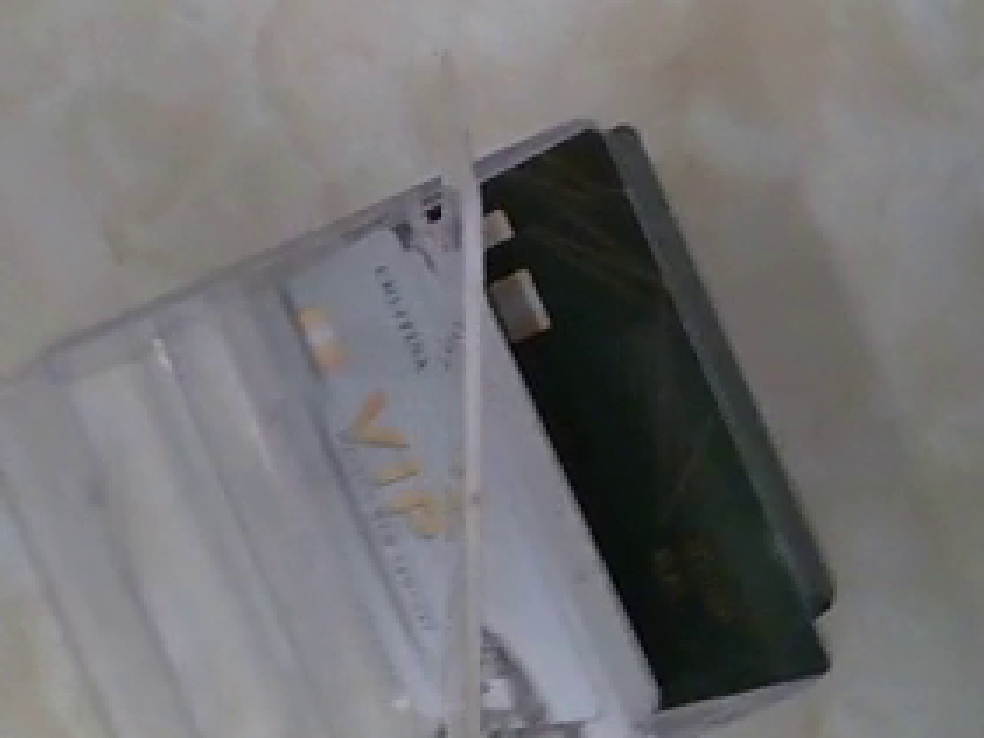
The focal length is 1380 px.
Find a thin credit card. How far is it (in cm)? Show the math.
Location: (628, 362)
Edges: (537, 154), (765, 684)
Span in pixels = √((765 − 537)² + (684 − 154)²) = 577 px
Physical span ≈ 9.5 cm
Distance from the camera = focal length × physical span ÷ span in pixels = 1380 × 9.5 ÷ 577 = 22.7 cm
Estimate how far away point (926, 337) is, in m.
0.308
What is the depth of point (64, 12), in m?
0.279
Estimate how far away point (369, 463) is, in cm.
24.2
